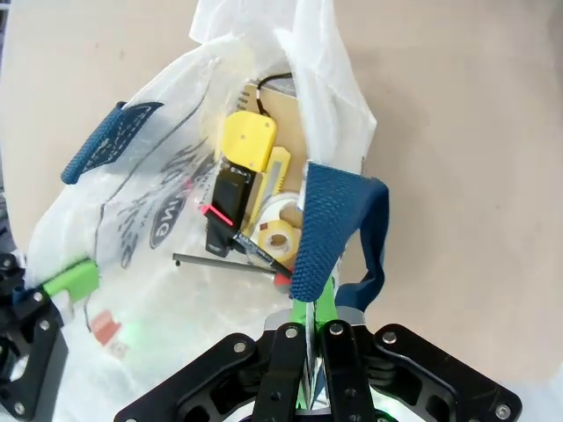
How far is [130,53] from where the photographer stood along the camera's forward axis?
37.0 centimetres

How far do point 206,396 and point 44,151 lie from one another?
0.564 meters

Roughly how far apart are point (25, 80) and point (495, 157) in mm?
770

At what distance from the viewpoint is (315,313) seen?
0.115 metres

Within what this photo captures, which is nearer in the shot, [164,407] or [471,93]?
[164,407]

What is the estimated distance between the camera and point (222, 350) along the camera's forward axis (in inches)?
3.79

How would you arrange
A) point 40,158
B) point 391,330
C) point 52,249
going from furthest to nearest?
1. point 40,158
2. point 52,249
3. point 391,330

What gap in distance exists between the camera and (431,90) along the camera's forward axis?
32.2 cm

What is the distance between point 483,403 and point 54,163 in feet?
1.982

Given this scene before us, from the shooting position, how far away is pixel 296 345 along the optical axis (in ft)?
0.315

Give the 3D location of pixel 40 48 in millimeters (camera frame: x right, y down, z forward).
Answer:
(-440, -301, 388)

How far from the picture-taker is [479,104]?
31.4cm

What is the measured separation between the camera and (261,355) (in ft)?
0.318

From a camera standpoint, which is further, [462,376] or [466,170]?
[466,170]

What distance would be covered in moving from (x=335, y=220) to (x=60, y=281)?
0.547 feet

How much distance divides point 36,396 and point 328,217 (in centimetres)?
15.6

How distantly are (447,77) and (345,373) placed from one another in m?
0.354

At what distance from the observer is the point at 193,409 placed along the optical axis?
0.078 metres

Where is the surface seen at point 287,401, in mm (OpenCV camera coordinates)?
(0, 47, 73)

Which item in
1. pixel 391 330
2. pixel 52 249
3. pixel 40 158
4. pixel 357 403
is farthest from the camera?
pixel 40 158

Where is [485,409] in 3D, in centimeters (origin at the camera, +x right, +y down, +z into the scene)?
(5.1, 5.0, 6.0)

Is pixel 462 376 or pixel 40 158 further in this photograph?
pixel 40 158

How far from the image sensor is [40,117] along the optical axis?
42.3 cm
